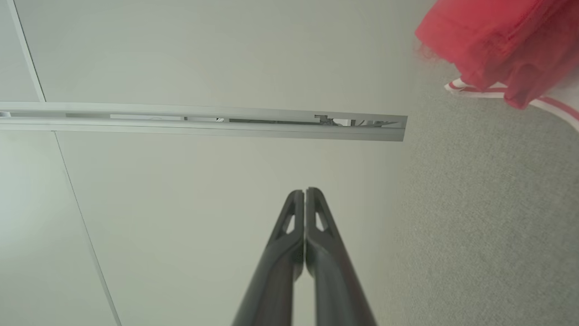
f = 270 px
distance camera to the spot at pixel (537, 184) (inches):
5.9
larger camera distance the spot at pixel (96, 81) or the spot at pixel (490, 308):
spot at pixel (96, 81)
the spot at pixel (253, 228) depth (from camera) (inches):
32.9
